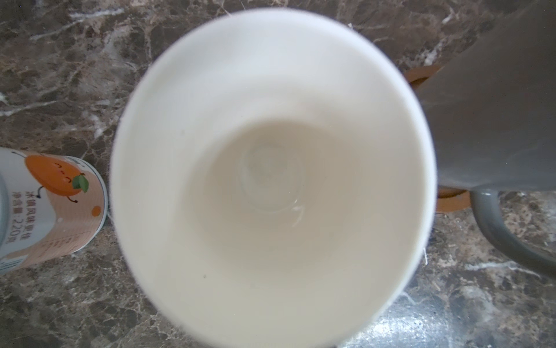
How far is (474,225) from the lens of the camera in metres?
0.160

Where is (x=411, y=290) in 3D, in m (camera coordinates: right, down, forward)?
(0.110, 0.087, 0.157)

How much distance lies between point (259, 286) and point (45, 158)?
172mm

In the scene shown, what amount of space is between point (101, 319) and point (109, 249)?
0.171ft

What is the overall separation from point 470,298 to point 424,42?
203 mm

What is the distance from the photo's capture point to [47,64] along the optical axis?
0.169m

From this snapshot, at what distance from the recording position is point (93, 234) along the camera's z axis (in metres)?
0.156

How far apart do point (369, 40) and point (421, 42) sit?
4.5cm

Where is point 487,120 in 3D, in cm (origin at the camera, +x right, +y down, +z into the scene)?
(8.9, -2.1, 8.2)

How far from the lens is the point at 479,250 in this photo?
159 mm

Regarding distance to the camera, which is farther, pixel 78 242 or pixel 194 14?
pixel 194 14

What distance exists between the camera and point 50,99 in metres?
0.167

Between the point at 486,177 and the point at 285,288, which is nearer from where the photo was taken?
the point at 285,288

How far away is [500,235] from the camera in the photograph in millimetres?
112

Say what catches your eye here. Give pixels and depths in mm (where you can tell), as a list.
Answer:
- white mug (270, 180)
- grey mug (496, 105): 77 mm

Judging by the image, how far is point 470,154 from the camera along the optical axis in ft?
0.314

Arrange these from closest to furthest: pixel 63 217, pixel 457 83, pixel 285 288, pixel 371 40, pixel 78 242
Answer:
pixel 285 288, pixel 457 83, pixel 63 217, pixel 78 242, pixel 371 40

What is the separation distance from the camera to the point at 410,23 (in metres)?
0.171
